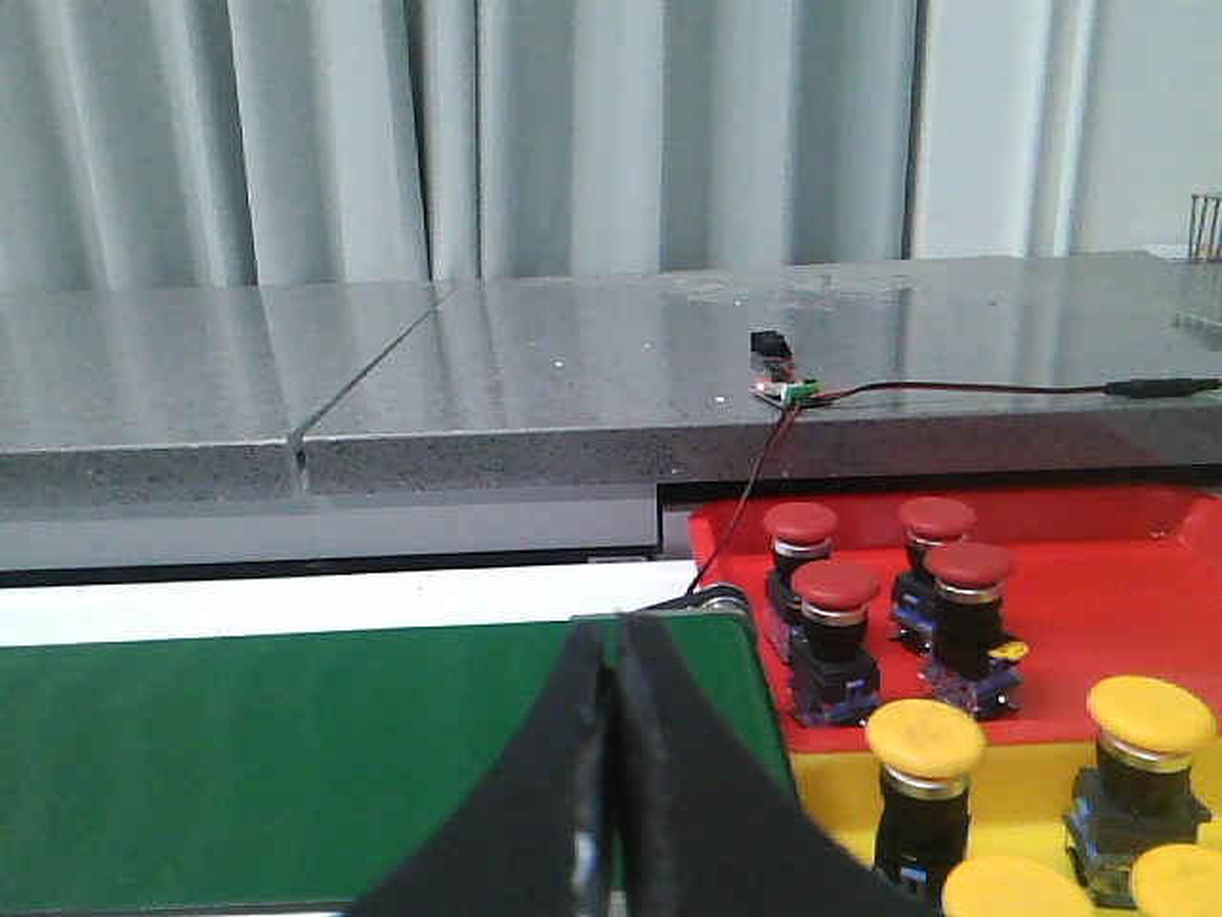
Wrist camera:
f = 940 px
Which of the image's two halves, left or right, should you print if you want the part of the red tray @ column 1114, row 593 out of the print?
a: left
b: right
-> a
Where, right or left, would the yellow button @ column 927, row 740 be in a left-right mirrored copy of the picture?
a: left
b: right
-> a
